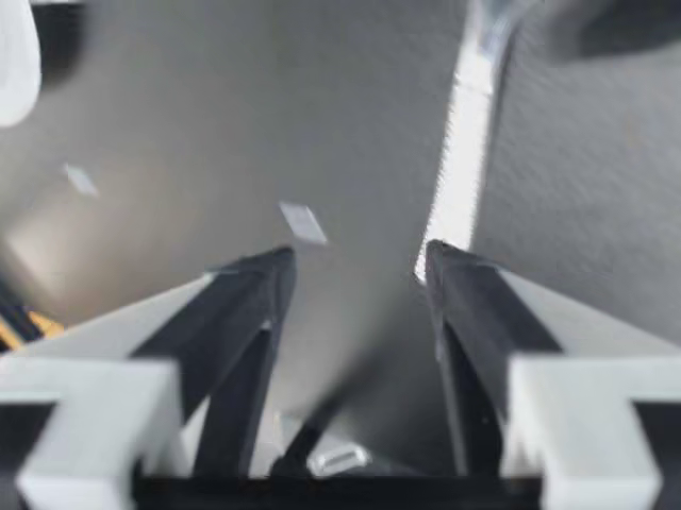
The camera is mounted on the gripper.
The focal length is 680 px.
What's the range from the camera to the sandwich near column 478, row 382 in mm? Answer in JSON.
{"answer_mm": null}
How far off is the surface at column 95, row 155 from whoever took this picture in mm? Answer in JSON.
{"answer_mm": 337}
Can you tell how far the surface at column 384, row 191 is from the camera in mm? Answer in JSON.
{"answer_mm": 223}
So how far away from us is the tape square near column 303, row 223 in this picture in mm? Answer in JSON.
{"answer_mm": 266}
